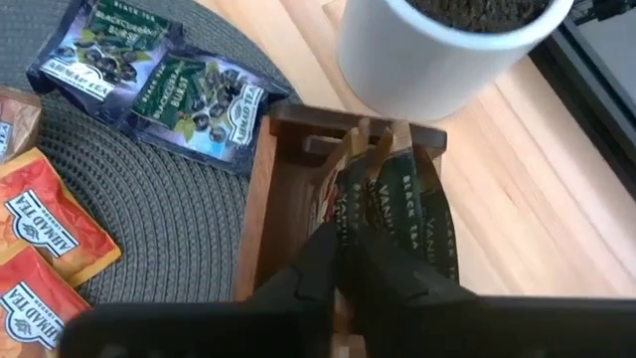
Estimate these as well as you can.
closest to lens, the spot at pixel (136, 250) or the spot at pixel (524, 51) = spot at pixel (524, 51)
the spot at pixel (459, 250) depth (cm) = 17.8
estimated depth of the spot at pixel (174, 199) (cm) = 16.9
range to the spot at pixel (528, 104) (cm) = 20.3
